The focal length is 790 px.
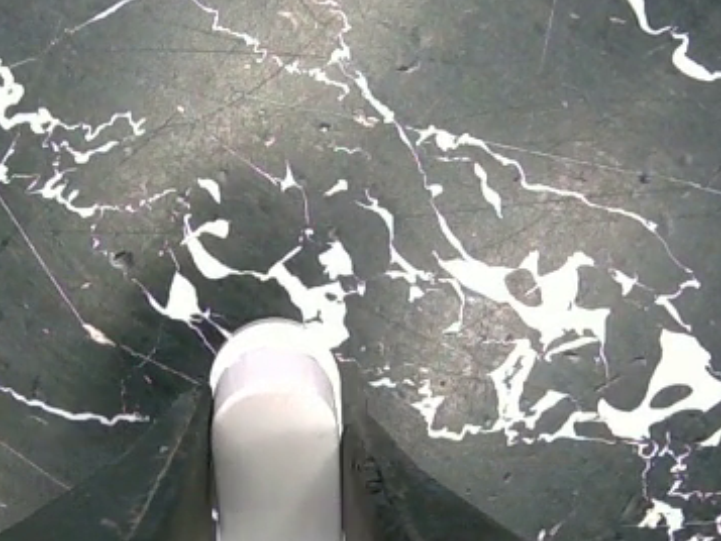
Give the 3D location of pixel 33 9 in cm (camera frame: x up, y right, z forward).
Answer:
(5.3, -6.6, 15.8)

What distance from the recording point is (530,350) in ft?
0.586

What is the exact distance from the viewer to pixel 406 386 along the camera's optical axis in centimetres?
17.5

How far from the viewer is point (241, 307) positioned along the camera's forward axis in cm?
16.9

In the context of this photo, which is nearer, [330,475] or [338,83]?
[330,475]

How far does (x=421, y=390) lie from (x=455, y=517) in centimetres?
8.6

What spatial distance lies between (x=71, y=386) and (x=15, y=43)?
7.2 cm

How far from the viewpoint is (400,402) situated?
0.175m

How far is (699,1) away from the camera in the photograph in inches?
6.97

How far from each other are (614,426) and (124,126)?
0.127m

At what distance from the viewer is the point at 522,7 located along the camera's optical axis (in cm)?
17.2

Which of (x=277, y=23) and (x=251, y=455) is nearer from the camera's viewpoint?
(x=251, y=455)

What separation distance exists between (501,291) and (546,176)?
0.086ft

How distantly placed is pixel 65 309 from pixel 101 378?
0.017 meters

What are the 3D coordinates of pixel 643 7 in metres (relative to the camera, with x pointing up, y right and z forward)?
(0.055, 0.059, 0.175)

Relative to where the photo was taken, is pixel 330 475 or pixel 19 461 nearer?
pixel 330 475

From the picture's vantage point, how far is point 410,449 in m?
0.177

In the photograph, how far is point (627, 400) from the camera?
183 millimetres

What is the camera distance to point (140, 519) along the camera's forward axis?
3.36 inches

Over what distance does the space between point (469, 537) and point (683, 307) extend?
0.117 m

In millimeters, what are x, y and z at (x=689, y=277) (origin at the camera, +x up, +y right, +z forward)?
(-2, 72, 182)

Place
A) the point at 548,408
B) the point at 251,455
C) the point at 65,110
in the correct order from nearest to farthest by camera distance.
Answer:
the point at 251,455 < the point at 65,110 < the point at 548,408

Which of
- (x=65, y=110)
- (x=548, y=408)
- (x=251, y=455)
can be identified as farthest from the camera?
(x=548, y=408)
